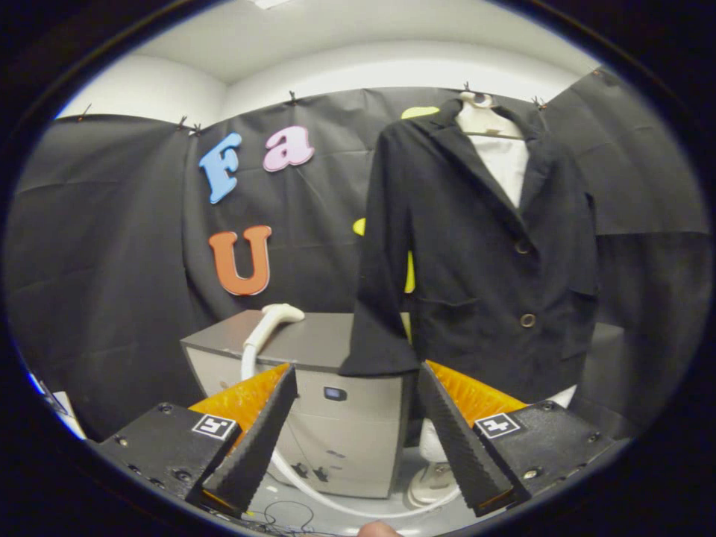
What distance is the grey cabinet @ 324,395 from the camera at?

It's about 37.3 cm away.

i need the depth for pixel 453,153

It's about 31.7 cm away.

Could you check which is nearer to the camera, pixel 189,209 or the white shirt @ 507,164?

The white shirt @ 507,164, I think.

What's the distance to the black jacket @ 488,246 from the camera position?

Looks like 31.4 cm.

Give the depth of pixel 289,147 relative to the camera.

Approximately 81.2 cm.

